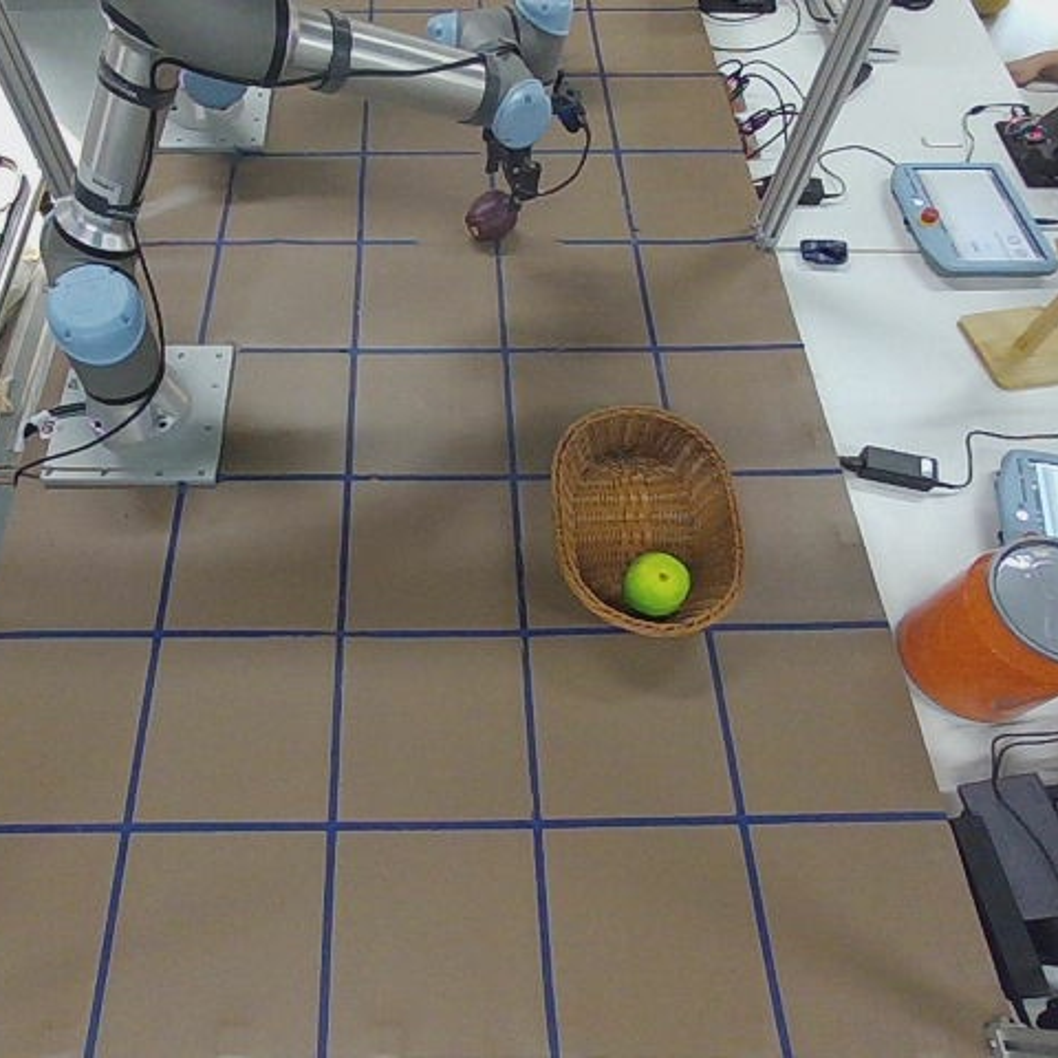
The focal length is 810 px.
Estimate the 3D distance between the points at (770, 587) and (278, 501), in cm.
68.6
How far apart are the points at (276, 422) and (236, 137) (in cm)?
67.7
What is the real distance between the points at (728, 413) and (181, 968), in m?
1.030
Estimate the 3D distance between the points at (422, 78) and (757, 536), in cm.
72.8
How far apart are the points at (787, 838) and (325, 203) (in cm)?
123.3
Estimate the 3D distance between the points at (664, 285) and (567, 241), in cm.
18.9
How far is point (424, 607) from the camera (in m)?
1.085
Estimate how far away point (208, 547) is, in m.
1.126
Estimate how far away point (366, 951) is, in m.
0.884
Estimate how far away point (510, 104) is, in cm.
97.3
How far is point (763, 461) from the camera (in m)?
1.187
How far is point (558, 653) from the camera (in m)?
1.050
